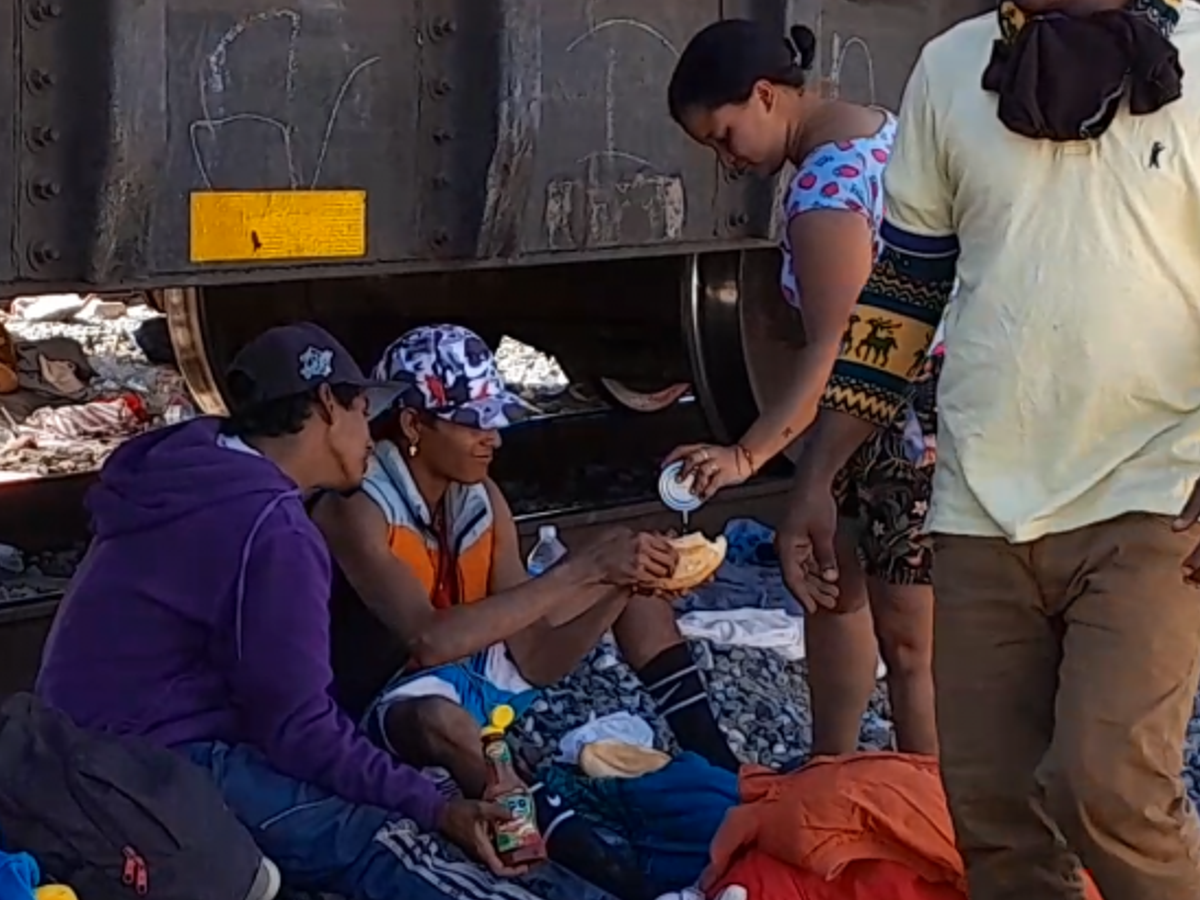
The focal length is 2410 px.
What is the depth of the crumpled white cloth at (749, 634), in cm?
641.0
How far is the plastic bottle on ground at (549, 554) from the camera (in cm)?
614.1
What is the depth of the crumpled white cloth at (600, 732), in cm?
530.5
